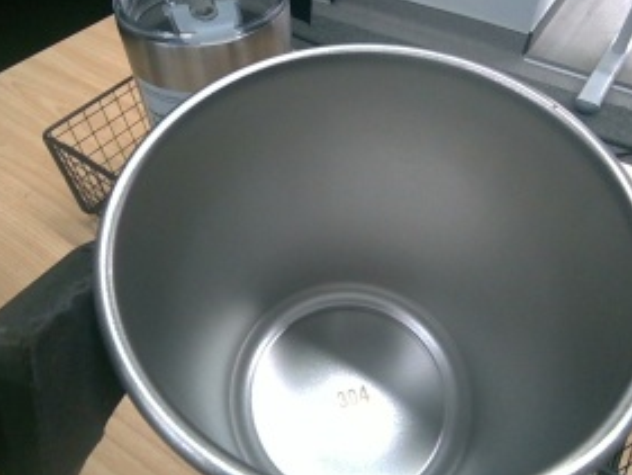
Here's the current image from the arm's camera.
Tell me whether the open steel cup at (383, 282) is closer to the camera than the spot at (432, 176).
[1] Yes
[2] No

2

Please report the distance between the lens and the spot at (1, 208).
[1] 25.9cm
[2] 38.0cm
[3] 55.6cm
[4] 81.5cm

2

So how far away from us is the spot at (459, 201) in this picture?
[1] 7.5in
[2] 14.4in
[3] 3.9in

3

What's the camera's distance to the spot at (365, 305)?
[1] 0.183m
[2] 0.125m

2

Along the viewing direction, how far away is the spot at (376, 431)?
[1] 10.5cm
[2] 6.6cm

1

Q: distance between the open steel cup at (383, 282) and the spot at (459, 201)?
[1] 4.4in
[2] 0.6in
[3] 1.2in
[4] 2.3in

3

